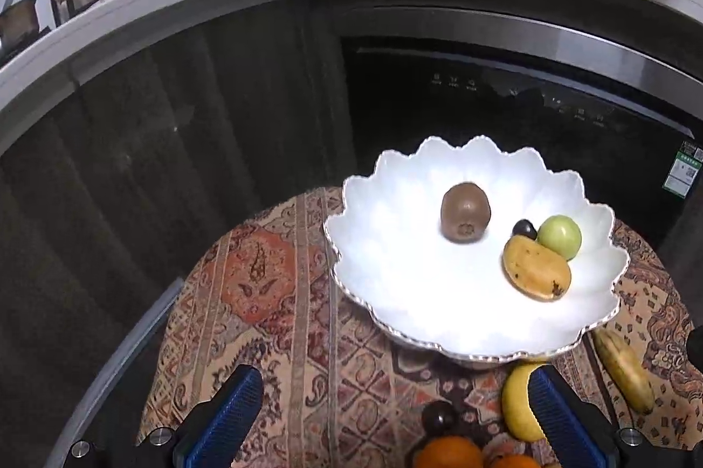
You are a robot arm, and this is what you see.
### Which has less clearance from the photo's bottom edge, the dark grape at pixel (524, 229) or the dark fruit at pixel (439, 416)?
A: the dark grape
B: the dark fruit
B

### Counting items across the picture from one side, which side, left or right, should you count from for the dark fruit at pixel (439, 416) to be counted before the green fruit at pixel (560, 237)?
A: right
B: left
B

